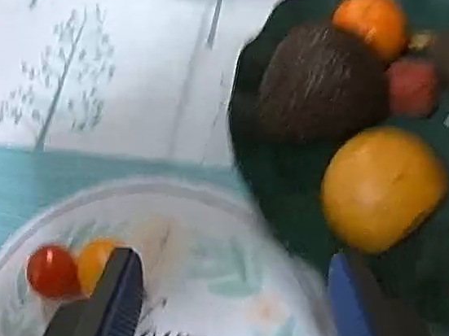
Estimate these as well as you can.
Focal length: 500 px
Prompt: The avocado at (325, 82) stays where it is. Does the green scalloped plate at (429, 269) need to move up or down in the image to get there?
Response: up

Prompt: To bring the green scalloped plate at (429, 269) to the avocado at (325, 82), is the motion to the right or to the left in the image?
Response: left

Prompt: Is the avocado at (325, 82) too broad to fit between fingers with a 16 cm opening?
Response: no

